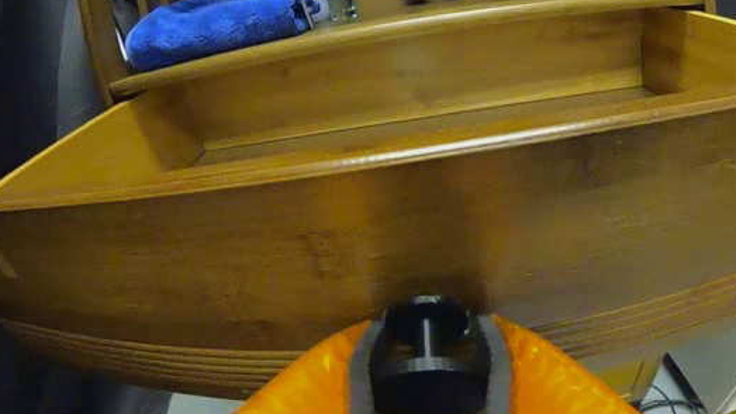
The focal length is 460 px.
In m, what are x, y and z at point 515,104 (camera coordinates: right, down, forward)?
(0.152, -0.120, 0.449)

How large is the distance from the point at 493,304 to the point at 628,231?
0.054 m

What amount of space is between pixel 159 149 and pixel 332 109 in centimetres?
18.9

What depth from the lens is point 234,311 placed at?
0.165m

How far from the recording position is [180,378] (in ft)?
0.643

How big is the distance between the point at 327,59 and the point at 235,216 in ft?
1.138

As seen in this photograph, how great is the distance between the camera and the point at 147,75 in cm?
38.4

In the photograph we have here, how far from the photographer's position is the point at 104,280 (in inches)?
6.59

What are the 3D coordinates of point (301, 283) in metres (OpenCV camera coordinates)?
(-0.023, 0.030, 0.153)

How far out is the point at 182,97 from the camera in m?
0.472

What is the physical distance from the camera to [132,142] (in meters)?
0.390

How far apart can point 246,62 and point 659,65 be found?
395 millimetres

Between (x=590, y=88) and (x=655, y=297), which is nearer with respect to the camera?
(x=655, y=297)

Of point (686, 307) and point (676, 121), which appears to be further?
point (686, 307)

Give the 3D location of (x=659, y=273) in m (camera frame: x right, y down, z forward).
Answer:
(0.105, 0.032, 0.144)

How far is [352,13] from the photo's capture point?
59.2cm

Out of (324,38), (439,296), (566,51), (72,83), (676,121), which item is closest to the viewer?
(676,121)

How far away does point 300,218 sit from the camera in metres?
0.139

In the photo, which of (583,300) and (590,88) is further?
(590,88)

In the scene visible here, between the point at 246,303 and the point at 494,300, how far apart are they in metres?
0.087

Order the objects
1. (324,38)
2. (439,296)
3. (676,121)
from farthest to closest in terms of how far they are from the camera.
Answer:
(324,38) → (439,296) → (676,121)

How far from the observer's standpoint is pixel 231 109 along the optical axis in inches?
19.11

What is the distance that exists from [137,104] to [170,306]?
311mm
